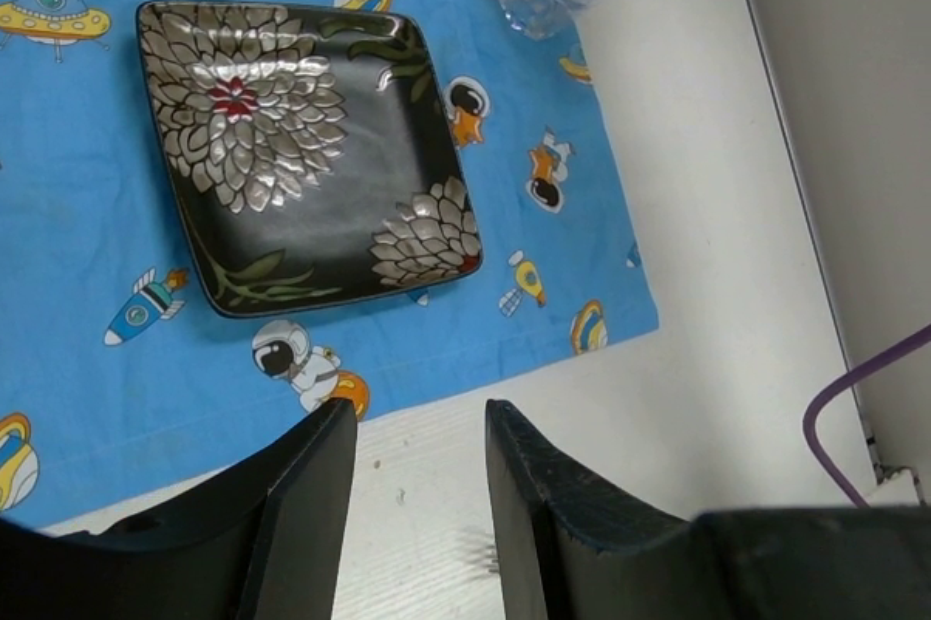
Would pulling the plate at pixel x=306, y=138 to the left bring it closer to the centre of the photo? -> no
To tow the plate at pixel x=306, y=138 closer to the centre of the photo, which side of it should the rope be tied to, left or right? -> right
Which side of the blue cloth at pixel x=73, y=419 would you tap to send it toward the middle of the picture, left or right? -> left
